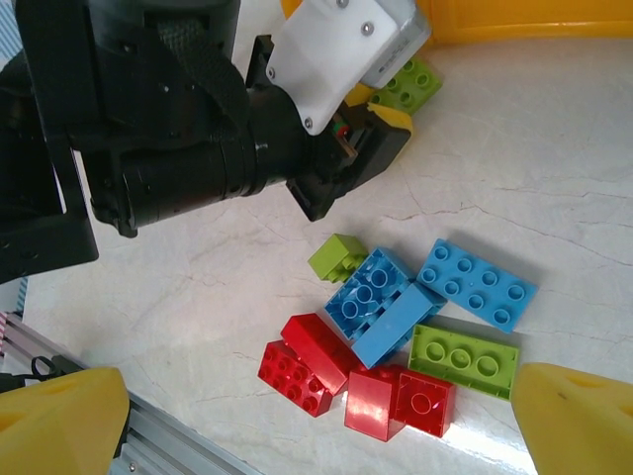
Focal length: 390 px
Question: left or right: which way must the small light blue brick at [418, 302] be moved to line up with the gripper?
Answer: left

Question: Do your fingertips sit right of the small light blue lego at [471, 282]? Answer yes or no.
Answer: no

Question: The lime green brick at [480, 365] stays where it is. Does the small light blue lego at [471, 282] need to move up or down in the image to get there?
Answer: down

Question: For the gripper to distance itself from the lime green brick at [480, 365], does it need to move left or right?
Answer: left

Question: Suppose the gripper extends 0.3 m forward. Do the fingertips end up short of the point level with the small light blue brick at [418, 302]? Answer yes or no.
Answer: no

